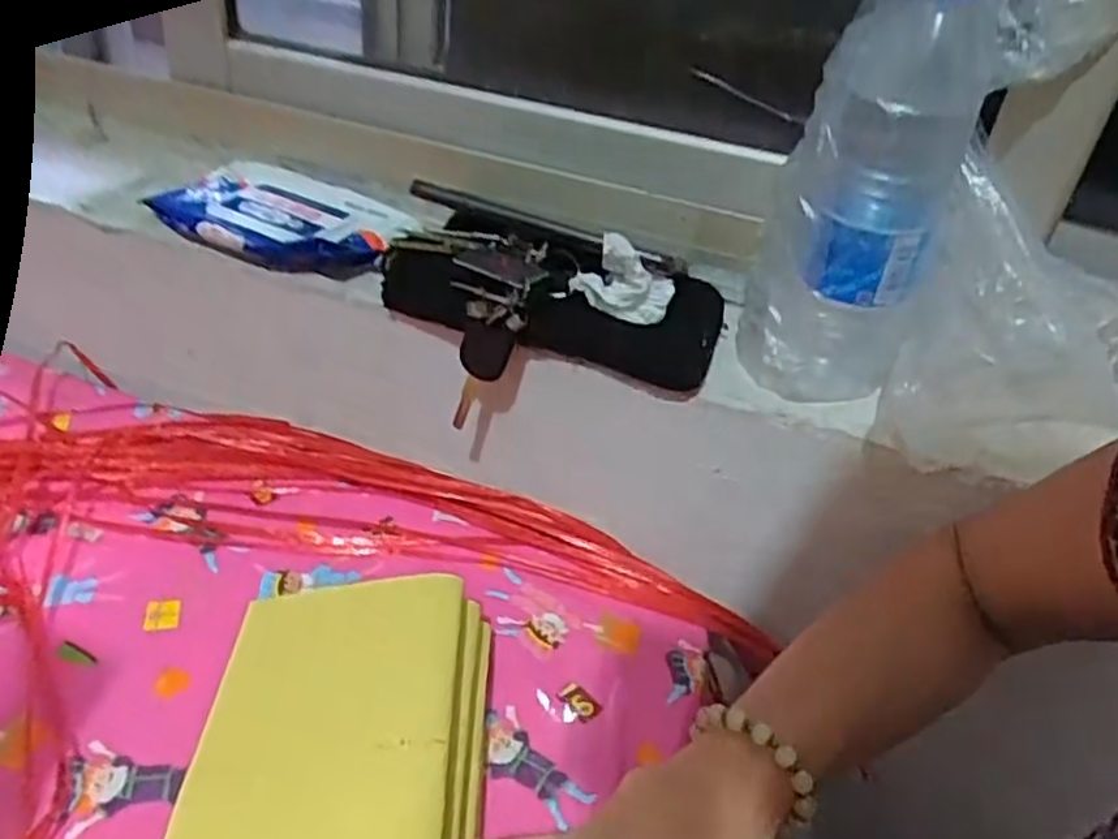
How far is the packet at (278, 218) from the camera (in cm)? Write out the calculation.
Opposite edges: (152, 195), (374, 268)
Physical span ≈ 15.7 cm
Apparent span = √((374 − 152)² + (268 − 195)²) = 234 px
Focal length ≈ 830 px
Distance = focal length × physical span / apparent span = 830 × 15.7 / 234 = 55.7 cm
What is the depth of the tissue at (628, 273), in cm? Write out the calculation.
Opposite edges: (601, 241), (674, 295)
Physical span ≈ 5.2 cm
Apparent span = √((674 − 601)² + (295 − 241)²) = 91 px
Distance = focal length × physical span / apparent span = 830 × 5.2 / 91 = 47.4 cm
